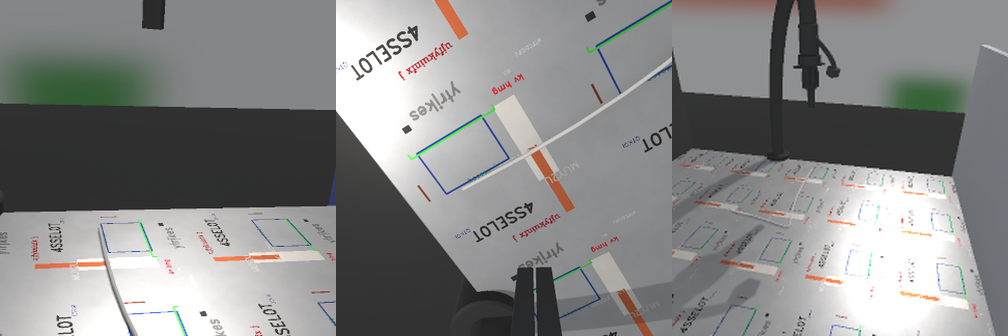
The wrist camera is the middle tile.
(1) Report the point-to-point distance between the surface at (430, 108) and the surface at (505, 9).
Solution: 11.7 cm
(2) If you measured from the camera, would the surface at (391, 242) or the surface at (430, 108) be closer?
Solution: the surface at (430, 108)
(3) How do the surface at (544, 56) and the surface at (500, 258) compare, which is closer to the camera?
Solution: the surface at (544, 56)
